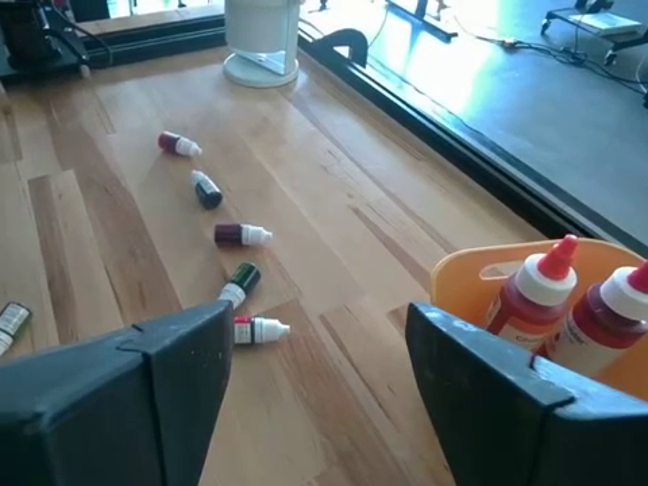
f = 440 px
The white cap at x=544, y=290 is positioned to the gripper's right.
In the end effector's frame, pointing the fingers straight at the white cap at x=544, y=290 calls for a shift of 13.0 centimeters right and 5.1 centimeters down.
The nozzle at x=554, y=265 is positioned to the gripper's right.
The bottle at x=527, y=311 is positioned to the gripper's right.
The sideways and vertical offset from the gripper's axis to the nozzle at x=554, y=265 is 13.4 centimeters right and 3.8 centimeters down.
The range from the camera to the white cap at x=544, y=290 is 23.6 centimeters.
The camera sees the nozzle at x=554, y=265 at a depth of 23.4 centimeters.
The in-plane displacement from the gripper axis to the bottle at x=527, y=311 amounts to 12.6 centimeters right and 6.6 centimeters down.
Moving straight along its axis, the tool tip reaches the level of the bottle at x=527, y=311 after 12.1 centimeters.
